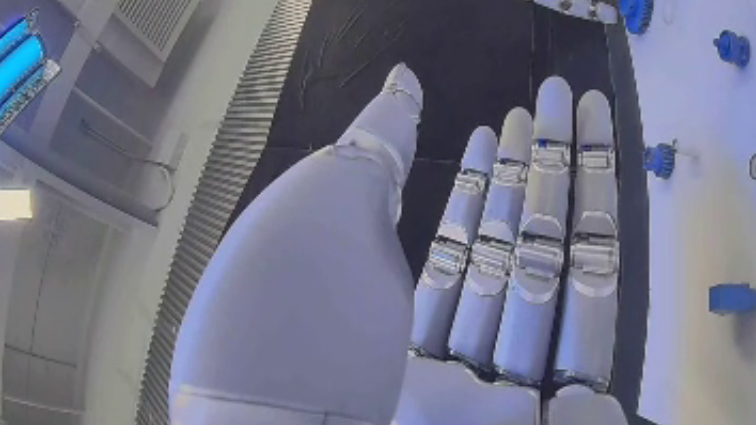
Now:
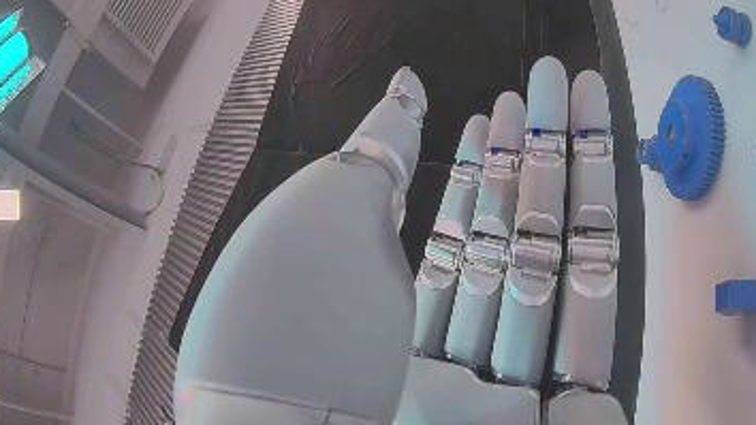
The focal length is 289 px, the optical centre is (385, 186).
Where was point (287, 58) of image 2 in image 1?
[296, 56]
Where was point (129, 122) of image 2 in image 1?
[139, 121]
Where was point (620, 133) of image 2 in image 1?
[626, 136]
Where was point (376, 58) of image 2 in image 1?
[385, 57]
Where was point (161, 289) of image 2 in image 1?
[172, 285]
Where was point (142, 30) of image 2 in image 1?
[151, 30]
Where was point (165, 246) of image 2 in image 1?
[177, 242]
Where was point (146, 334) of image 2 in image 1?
[157, 329]
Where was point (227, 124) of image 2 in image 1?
[237, 122]
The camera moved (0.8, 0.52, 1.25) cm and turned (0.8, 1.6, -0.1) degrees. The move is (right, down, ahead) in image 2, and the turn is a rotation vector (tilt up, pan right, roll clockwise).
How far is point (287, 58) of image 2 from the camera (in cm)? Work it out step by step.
Same point in image 1: (296, 56)
Lens distortion: too large to triangulate
Depth by eye ≈ 131.1 cm
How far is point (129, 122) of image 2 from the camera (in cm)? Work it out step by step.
Same point in image 1: (139, 121)
Lens distortion: too large to triangulate
Depth by eye ≈ 185.0 cm
